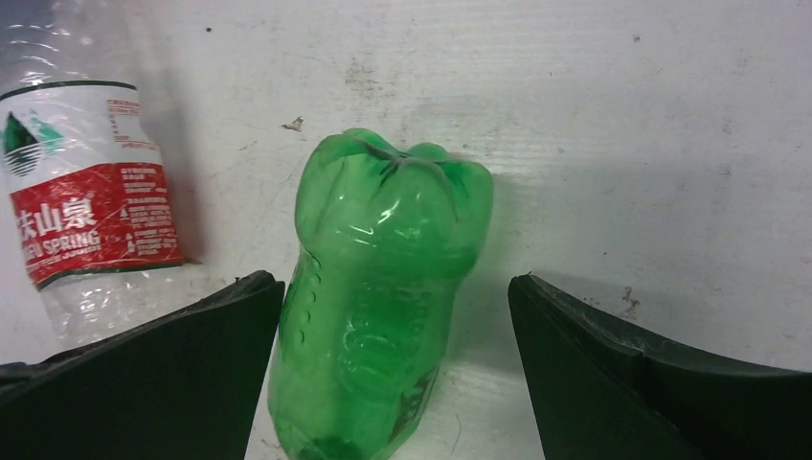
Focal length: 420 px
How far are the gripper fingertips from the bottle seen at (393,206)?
43 millimetres.
